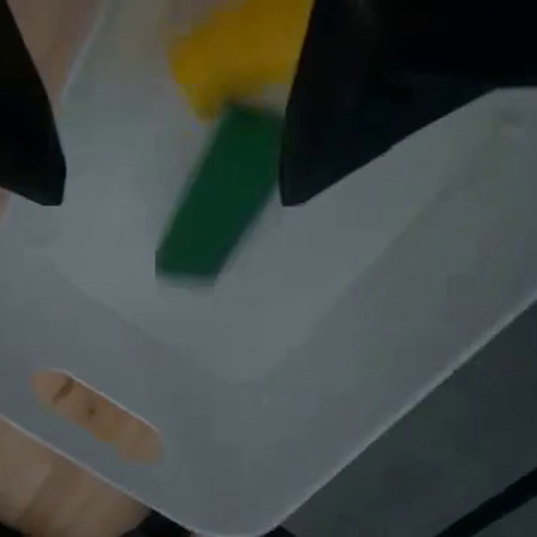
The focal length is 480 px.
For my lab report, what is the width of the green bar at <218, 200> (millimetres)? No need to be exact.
Maybe 28 mm.
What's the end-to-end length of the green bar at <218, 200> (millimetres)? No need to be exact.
75 mm end to end.
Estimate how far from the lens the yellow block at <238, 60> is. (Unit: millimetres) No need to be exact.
159 mm, roughly.
